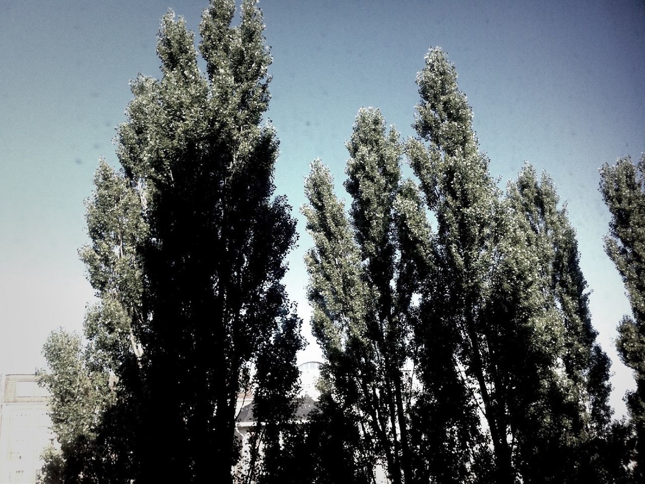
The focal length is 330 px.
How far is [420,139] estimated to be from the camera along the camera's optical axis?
14.4 metres

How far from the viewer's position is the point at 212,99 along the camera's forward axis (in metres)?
10.9

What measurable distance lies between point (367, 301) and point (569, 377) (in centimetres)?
1167

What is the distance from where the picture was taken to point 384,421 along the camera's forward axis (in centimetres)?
1147

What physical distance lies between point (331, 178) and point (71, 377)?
14.5m

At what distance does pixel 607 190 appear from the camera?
67.8 ft

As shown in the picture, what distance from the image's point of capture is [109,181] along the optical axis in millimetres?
15390

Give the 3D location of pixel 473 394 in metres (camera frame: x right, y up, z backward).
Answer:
(4.87, -4.89, -10.66)

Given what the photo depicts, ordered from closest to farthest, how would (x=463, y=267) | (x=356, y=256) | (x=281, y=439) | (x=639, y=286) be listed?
(x=281, y=439) → (x=463, y=267) → (x=356, y=256) → (x=639, y=286)

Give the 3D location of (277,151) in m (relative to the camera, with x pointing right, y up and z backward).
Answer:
(-1.65, 3.35, -12.29)

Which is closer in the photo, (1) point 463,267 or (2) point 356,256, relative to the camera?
(1) point 463,267

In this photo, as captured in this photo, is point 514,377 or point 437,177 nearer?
point 514,377

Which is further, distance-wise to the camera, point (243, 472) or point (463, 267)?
point (463, 267)

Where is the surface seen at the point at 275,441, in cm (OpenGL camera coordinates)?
(-130, -551, -919)

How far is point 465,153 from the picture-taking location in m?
12.9

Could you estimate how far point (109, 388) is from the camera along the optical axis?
13.5m

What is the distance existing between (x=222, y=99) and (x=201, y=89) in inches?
27.4

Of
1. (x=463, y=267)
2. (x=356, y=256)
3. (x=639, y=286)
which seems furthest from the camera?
(x=639, y=286)

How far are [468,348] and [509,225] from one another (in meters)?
4.44

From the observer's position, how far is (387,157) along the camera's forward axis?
579 inches

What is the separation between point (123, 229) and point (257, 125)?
796 centimetres

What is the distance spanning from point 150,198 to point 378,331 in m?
9.23

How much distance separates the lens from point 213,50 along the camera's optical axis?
1255 cm
